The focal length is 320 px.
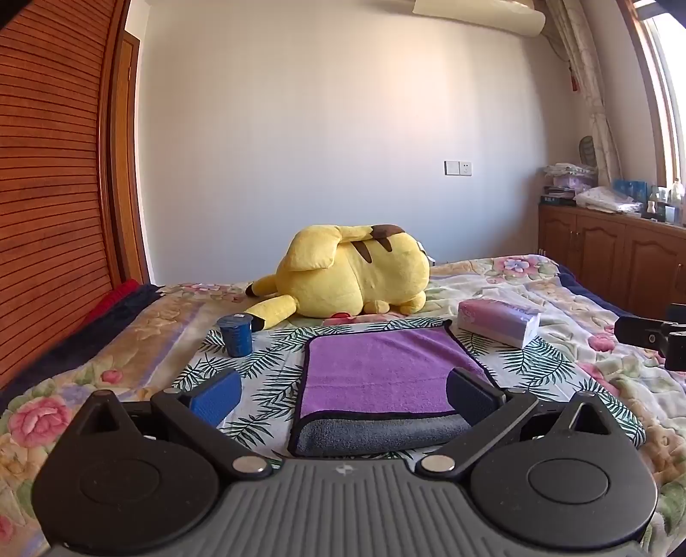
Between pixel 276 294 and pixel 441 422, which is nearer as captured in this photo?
pixel 441 422

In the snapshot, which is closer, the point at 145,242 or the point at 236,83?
the point at 236,83

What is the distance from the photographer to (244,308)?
0.819 metres

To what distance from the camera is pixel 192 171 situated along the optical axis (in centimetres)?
154.0

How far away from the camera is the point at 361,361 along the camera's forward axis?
0.503 metres

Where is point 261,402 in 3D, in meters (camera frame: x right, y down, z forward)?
(-0.117, 0.146, 0.413)

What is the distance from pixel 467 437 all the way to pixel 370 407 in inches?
13.35

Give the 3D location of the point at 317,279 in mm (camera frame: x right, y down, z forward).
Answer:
(-65, -40, 708)

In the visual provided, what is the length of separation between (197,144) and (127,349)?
141.4 cm

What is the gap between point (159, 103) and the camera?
1.386m

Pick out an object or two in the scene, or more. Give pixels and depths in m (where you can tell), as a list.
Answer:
- purple towel [377,372]: 0.471 m
- grey underside [377,433]: 0.319 m
- leaf-print cloth [266,377]: 0.478 m
- tissue pack [497,321]: 0.533 m
- yellow plush toy [347,274]: 0.732 m
- wooden wardrobe [51,171]

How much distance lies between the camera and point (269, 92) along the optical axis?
1.434 meters

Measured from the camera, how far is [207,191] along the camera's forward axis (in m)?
1.583

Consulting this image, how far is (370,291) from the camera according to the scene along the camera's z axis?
2.460 ft

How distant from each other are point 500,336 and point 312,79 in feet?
5.261

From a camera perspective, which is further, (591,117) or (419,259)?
(591,117)

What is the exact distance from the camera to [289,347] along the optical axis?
57.0 cm

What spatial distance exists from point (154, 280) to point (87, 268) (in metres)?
1.220
